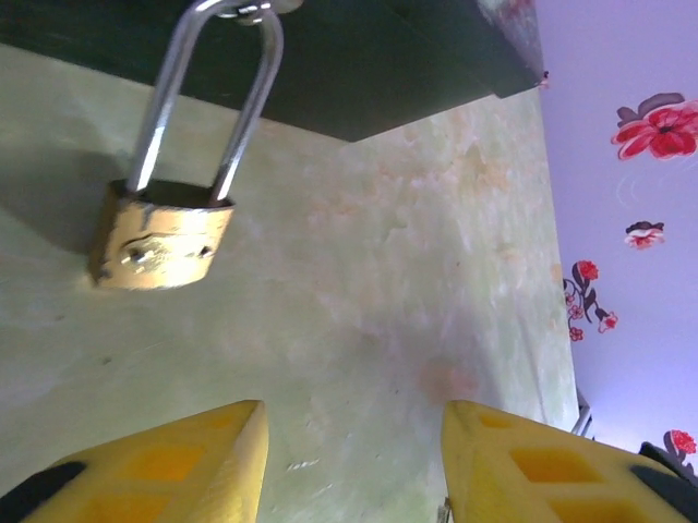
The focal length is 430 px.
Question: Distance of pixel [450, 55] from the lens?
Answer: Seen from the camera, pixel [450, 55] lies at a depth of 12.3 centimetres.

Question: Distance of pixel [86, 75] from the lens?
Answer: Seen from the camera, pixel [86, 75] lies at a depth of 11.0 centimetres.

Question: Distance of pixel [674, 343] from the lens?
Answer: Seen from the camera, pixel [674, 343] lies at a depth of 54.9 centimetres.

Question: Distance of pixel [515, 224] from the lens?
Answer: Seen from the camera, pixel [515, 224] lies at a depth of 41.1 centimetres.

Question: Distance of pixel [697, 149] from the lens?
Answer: Seen from the camera, pixel [697, 149] lies at a depth of 53.3 centimetres.

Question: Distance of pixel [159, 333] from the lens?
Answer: Seen from the camera, pixel [159, 333] lies at a depth of 11.8 centimetres.

